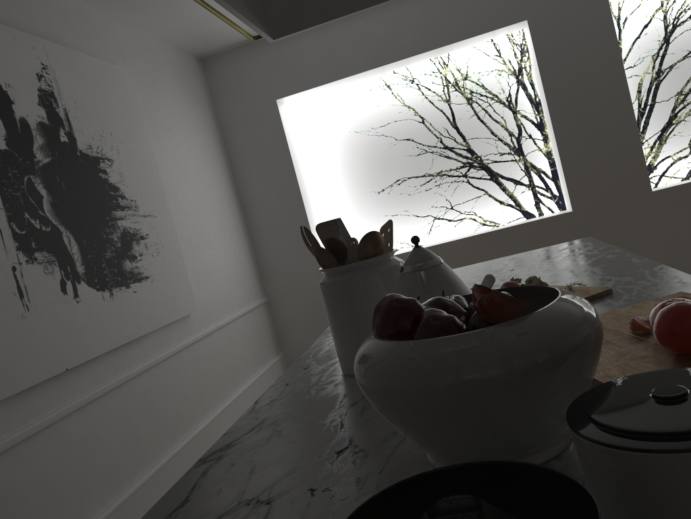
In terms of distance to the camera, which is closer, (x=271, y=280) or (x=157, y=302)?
(x=157, y=302)

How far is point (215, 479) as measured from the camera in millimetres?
796

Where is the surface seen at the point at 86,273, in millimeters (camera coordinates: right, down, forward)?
(-1039, 55, 2397)

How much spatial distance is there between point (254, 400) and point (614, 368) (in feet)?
10.4

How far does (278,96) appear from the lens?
419cm

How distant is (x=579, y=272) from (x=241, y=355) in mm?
2558

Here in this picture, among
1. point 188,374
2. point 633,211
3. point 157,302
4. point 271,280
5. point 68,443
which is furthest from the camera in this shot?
point 271,280

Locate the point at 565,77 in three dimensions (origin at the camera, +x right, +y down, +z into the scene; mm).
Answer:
(1402, -1160, 3819)

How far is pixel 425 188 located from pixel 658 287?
10.9ft

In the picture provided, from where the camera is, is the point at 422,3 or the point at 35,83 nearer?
the point at 35,83

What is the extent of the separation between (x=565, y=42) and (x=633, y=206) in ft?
3.71

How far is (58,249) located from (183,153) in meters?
1.48

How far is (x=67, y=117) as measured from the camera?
2529mm

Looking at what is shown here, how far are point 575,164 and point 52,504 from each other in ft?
11.2

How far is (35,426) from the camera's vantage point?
2.00 meters

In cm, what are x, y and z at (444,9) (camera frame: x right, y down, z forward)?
(65, -163, 391)

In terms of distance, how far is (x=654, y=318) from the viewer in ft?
2.47

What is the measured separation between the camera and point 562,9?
3777 mm

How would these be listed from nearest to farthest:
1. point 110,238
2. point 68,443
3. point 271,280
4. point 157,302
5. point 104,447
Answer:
point 68,443 < point 104,447 < point 110,238 < point 157,302 < point 271,280

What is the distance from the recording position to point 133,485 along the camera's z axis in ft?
7.92

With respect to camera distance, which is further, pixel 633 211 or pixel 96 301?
pixel 633 211

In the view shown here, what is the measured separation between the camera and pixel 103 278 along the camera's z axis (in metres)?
2.50

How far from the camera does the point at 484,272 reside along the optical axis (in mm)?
2003
